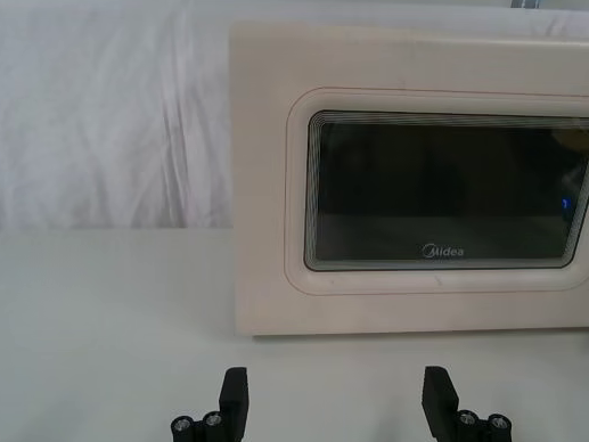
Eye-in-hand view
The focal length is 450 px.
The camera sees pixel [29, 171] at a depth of 65cm.
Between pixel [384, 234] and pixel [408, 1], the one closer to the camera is pixel [384, 234].
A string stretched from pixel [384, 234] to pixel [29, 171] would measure 55cm.
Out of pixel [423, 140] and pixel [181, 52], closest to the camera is pixel [423, 140].
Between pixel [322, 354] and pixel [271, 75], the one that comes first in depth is pixel [271, 75].
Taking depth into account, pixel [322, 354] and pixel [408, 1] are 73cm apart.
